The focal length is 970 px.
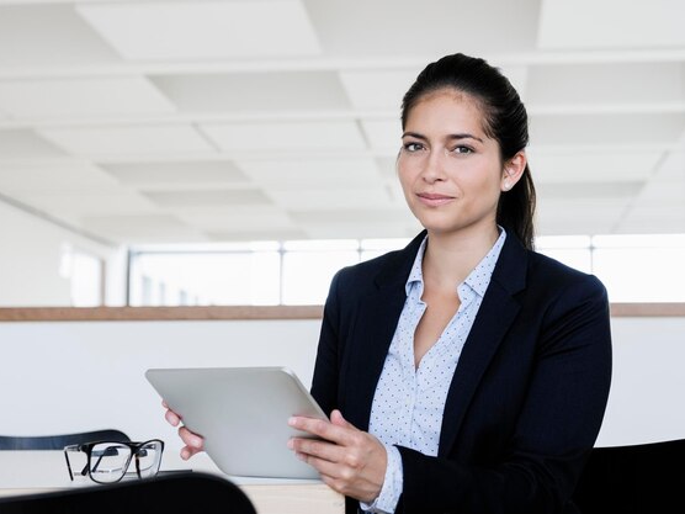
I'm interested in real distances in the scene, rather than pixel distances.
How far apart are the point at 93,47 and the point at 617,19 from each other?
2.74 meters

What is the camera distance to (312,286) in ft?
39.4

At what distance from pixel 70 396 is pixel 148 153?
16.5 feet

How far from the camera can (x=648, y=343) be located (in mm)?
2449

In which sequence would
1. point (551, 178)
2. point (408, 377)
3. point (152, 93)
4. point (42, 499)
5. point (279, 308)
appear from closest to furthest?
point (42, 499) → point (408, 377) → point (279, 308) → point (152, 93) → point (551, 178)

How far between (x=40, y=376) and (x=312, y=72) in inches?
143

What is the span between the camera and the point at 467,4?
16.1ft

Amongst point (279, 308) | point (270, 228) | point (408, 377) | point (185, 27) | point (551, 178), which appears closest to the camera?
point (408, 377)

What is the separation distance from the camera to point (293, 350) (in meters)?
2.57

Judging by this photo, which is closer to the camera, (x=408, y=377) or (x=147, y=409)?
(x=408, y=377)

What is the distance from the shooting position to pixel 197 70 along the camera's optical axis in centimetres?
541

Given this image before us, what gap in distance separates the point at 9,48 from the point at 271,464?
4.62 m

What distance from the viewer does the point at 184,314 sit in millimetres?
2612

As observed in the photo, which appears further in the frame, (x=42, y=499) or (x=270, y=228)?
(x=270, y=228)

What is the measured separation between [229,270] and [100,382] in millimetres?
10034

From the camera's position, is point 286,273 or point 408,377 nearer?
point 408,377

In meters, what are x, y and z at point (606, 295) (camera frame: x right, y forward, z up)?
(0.42, 1.54, -0.06)

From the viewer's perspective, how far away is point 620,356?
8.04 ft

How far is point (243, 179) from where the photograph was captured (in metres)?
8.51

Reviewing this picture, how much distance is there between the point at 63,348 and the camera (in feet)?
8.81

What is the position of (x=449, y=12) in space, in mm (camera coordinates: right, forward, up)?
(541, 4926, 1239)

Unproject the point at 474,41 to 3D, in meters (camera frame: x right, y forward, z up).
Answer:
(0.68, 5.00, 1.11)

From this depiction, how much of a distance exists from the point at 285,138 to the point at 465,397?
5.74 m
